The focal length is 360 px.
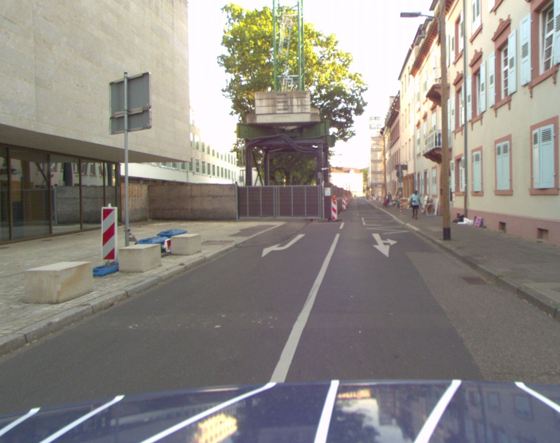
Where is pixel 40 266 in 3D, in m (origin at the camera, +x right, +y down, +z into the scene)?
(-5.25, 0.98, 9.12)

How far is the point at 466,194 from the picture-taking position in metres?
14.9

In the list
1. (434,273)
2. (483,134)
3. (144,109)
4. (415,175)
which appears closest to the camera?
(434,273)

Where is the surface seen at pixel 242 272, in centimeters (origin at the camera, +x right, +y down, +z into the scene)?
(-74, 111, 818)

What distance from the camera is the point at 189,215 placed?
69.7ft

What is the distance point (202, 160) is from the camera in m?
55.1

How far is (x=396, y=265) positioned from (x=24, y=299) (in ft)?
22.6

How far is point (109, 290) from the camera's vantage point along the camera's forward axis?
22.8 ft

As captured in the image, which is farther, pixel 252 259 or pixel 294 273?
pixel 252 259

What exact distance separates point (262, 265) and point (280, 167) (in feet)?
116

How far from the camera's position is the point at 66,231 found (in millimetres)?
17618

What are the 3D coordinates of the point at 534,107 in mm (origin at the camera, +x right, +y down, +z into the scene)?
(7092, -3142, 8845)

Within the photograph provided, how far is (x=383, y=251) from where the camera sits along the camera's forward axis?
9949 millimetres

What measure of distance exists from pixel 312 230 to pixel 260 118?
1191cm

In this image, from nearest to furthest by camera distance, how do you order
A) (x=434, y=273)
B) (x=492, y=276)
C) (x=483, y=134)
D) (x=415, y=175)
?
(x=492, y=276) < (x=434, y=273) < (x=483, y=134) < (x=415, y=175)

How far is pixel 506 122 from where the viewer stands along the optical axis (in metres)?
10.6

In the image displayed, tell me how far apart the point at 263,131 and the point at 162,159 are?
39.0 ft

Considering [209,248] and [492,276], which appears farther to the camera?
[209,248]

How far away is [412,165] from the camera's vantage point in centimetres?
3021

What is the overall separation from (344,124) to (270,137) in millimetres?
18825

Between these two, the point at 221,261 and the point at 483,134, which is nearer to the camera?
the point at 221,261

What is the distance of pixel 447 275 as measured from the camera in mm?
6946

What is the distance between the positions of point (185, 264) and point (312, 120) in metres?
17.8
